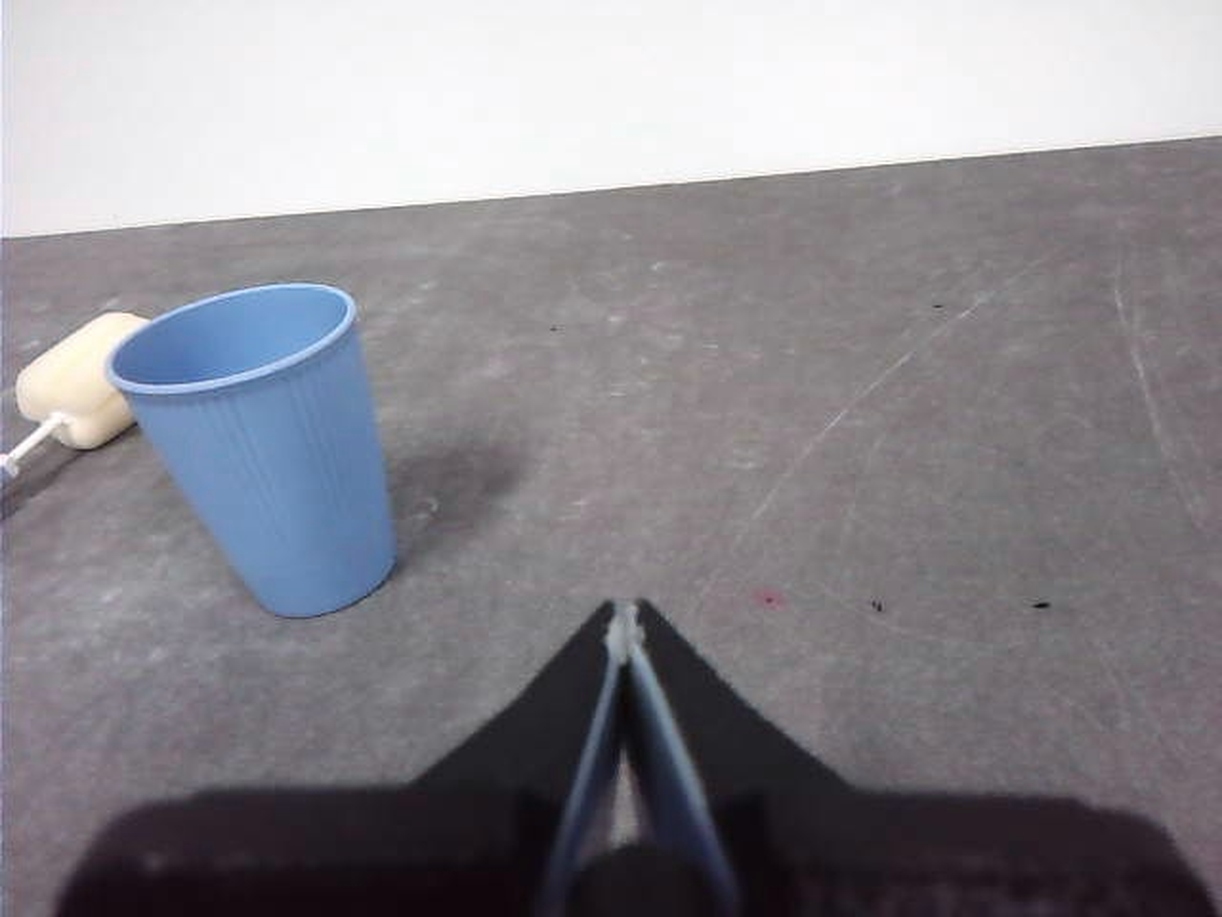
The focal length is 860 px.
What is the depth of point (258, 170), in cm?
77.6
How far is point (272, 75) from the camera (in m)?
0.726
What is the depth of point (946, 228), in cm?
56.7
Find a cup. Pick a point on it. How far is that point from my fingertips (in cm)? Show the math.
Where the fingertips would meet: pixel (625, 622), depth ≈ 13.4 cm
Cup: pixel (258, 446), depth ≈ 25.1 cm
Forward = object depth − fingertip depth = 25.1 − 13.4 = 11.7 cm
Right of the fingertips ≈ -10.7 cm
Down from the fingertips ≈ -2.9 cm
Straight-line distance = √(forward² + right² + down²) = √(11.7² + (-10.7)² + (-2.9)²) = 16.1 cm
